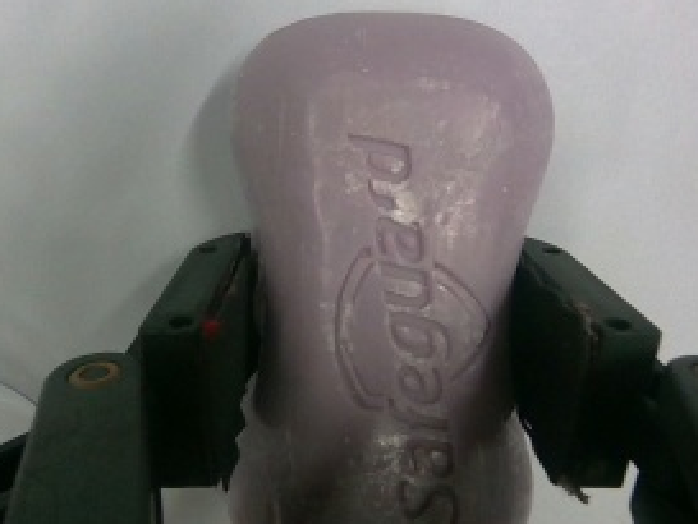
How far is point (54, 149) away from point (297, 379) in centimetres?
6.8

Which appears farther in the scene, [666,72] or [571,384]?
[666,72]

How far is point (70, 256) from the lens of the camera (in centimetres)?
10.5

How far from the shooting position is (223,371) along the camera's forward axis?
0.240 ft

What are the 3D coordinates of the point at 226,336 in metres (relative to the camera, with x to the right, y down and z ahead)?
(-0.017, 0.010, 0.074)

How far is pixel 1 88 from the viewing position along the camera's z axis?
0.10 meters

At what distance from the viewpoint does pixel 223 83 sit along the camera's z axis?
10.5 centimetres

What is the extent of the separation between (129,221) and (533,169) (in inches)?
2.90

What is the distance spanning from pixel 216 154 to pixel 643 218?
8.8 centimetres

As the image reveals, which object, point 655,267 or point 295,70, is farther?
point 655,267

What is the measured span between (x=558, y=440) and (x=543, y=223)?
0.171ft

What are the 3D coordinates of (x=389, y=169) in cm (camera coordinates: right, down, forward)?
(0.5, -1.2, 7.1)

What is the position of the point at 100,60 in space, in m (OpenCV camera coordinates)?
(-0.047, -0.038, 0.103)

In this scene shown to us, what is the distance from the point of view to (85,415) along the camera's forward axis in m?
0.06

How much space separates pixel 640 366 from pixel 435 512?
32 millimetres

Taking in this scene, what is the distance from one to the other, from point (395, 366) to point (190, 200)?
0.06m

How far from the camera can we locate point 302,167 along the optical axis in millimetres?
71

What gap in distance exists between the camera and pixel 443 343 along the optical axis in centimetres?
7.4

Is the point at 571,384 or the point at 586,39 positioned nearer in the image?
the point at 571,384

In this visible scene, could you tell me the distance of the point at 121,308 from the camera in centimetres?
10.7

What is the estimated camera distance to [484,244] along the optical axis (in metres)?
0.07
